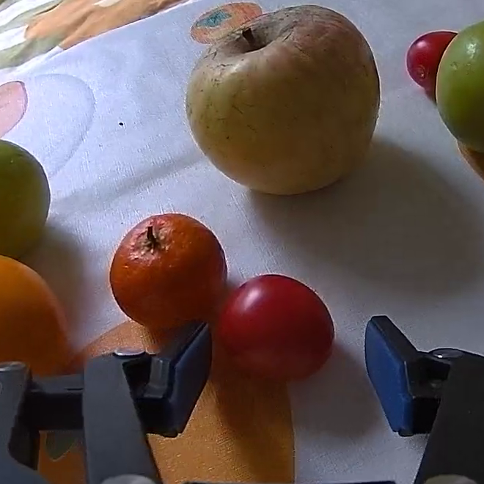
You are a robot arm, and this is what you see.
**Hmm, which would you say is smaller in real life, the big yellow apple located at (284, 94) or the small red tomato located at (275, 324)?**
small red tomato

**As the image shows it, is the white fruit-print cloth located at (445, 256) left or right of the small mandarin located at (166, 270)?**
right

**If you use the white fruit-print cloth located at (445, 256) as a reference, is the big yellow apple located at (284, 94) on the left or the right in the photo?**
left

**To put the small mandarin located at (166, 270) where the small red tomato located at (275, 324) is, should it go right or left in the photo?**
right

**On the screen, to get to the small mandarin located at (166, 270), which vertical direction does the big yellow apple located at (284, 94) need to take?**
down

**To bring the white fruit-print cloth located at (445, 256) over to the big yellow apple located at (284, 94), does the robot need to move it down or up in the image?**
up

